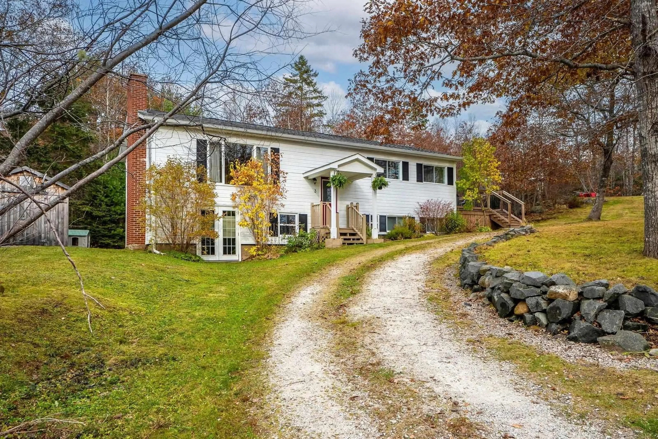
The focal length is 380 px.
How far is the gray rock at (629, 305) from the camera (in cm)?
523.4
